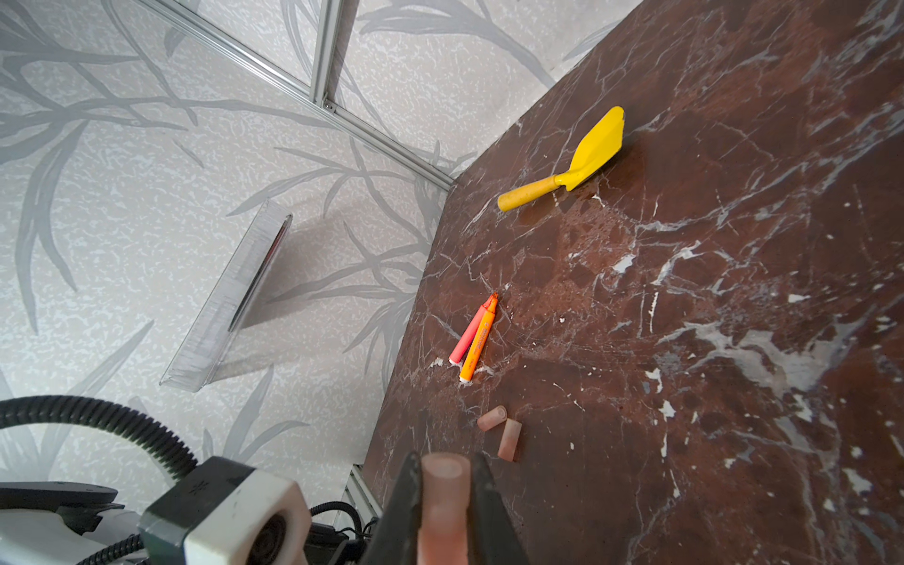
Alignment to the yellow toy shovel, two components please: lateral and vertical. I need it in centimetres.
Right 18.6 centimetres, up 5.9 centimetres
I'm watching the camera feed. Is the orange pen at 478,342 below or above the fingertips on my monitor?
Above
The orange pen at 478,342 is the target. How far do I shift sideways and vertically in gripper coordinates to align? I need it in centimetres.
Right 5.7 centimetres, down 17.6 centimetres
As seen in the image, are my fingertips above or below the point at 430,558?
Above
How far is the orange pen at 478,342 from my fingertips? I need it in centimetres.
35.0 centimetres
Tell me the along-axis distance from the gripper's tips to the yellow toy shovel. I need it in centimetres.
32.3 centimetres
